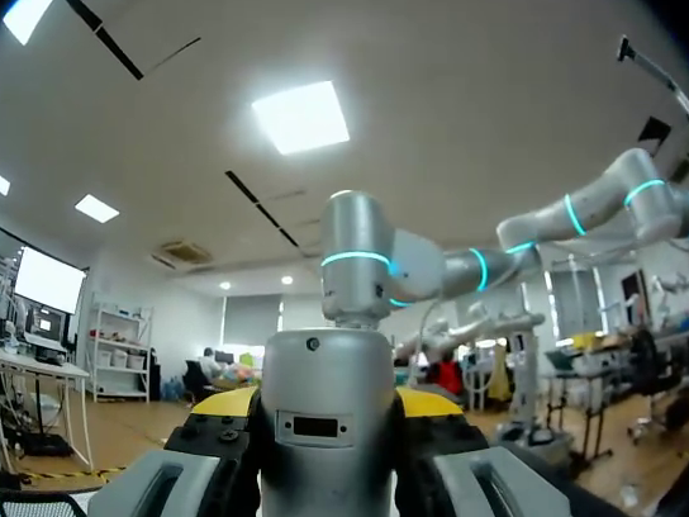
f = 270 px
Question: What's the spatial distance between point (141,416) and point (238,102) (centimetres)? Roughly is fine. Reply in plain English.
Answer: The actual distance between point (141,416) and point (238,102) is close to 381 centimetres.

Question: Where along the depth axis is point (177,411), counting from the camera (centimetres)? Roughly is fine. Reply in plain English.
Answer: In camera coordinates, point (177,411) has a depth of 312 centimetres.

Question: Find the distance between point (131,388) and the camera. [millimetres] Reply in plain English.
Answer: In this image, the depth of point (131,388) is roughly 3129 millimetres.

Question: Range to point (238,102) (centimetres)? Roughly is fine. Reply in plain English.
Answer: The range from the camera to point (238,102) is 162 centimetres.

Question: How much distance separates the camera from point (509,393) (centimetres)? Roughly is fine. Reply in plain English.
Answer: From where the picture was taken, point (509,393) is about 312 centimetres away.

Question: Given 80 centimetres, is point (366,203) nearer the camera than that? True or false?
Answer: True.

